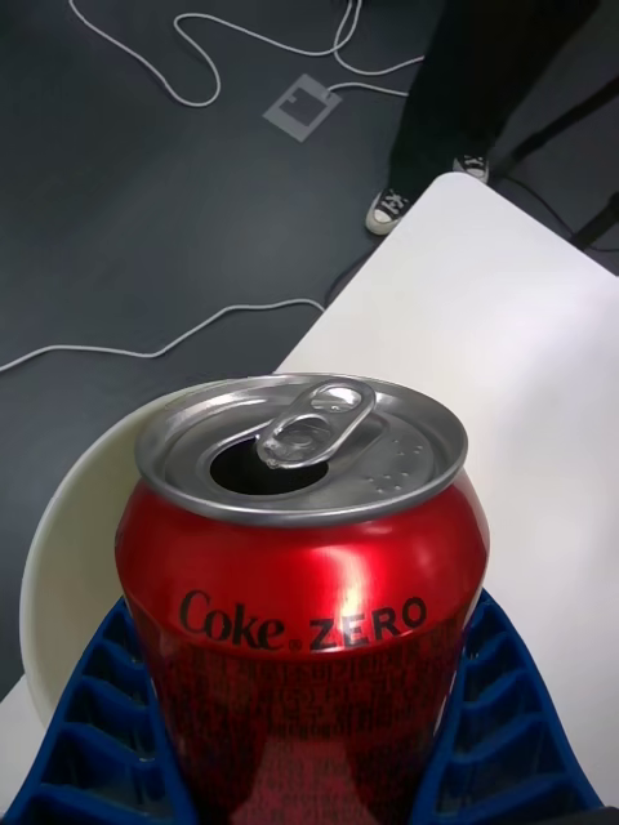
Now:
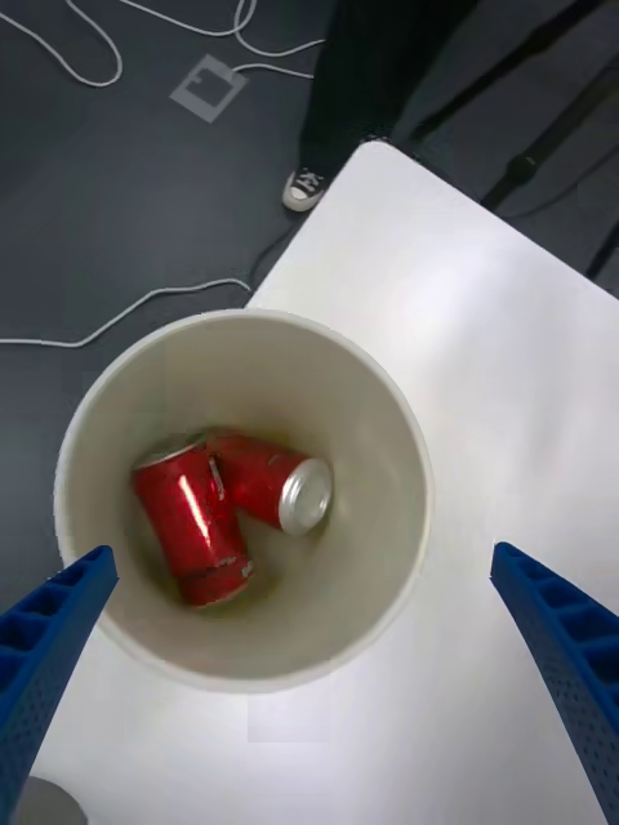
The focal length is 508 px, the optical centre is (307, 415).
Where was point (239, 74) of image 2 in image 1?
[333, 93]
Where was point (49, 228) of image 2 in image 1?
[136, 242]
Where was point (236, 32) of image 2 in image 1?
[335, 52]
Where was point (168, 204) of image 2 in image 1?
[250, 221]
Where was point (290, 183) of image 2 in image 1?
[375, 205]
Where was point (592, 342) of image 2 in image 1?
out of view
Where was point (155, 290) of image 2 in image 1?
[229, 306]
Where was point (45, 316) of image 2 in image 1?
[124, 326]
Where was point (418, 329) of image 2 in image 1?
[486, 381]
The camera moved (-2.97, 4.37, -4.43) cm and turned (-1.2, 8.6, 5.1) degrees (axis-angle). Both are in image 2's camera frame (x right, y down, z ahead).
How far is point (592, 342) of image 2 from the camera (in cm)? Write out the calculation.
Same point in image 1: out of view, so can't triangulate
Depth by eye ≈ 69.2 cm
